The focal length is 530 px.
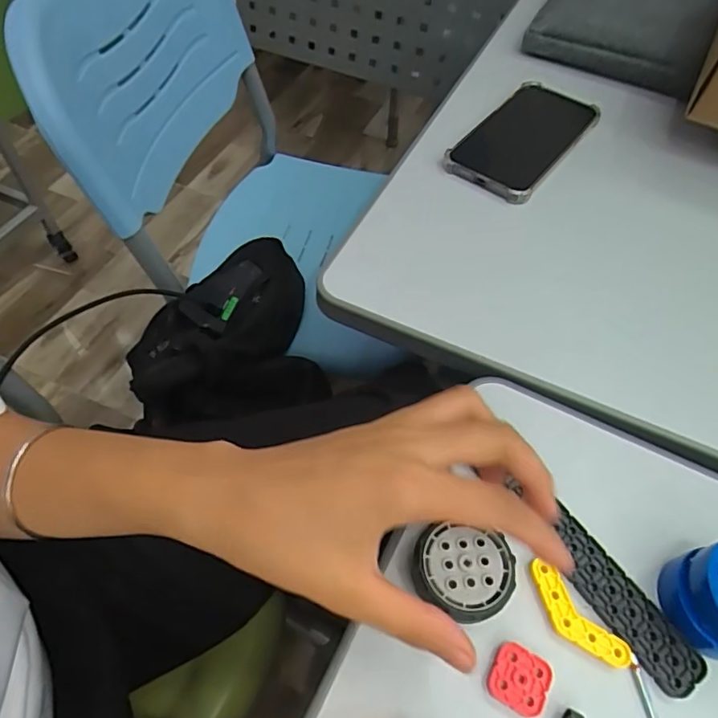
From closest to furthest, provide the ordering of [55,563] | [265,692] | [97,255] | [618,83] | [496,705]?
[496,705] → [55,563] → [265,692] → [618,83] → [97,255]

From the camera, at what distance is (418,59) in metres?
1.170

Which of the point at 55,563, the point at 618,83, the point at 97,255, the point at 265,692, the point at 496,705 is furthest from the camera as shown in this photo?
the point at 97,255

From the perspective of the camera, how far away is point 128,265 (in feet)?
3.985

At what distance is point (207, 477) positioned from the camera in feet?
0.771

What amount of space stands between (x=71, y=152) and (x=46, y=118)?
0.033 metres

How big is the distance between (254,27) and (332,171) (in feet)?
1.890

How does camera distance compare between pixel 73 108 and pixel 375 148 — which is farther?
pixel 375 148

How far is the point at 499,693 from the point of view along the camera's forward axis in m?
0.242

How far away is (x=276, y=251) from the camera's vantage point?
71.6cm

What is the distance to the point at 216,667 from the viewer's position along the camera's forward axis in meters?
0.481

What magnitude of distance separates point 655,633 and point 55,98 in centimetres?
60.3

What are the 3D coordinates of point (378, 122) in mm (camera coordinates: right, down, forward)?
(63, -757, 1694)

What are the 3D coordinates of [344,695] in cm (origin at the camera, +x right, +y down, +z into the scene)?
(-0.6, 15.4, 24.1)

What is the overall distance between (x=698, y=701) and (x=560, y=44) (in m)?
0.605

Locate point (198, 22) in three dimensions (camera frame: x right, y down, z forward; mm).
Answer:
(-213, -448, 704)

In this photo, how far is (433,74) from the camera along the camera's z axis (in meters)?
1.229

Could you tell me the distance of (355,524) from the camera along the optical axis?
212 millimetres

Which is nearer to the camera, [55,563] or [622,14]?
[55,563]

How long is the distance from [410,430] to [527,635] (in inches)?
4.73

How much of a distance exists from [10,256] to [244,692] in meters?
1.079

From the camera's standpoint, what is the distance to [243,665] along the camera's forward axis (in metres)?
0.483

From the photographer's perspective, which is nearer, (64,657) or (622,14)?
(64,657)
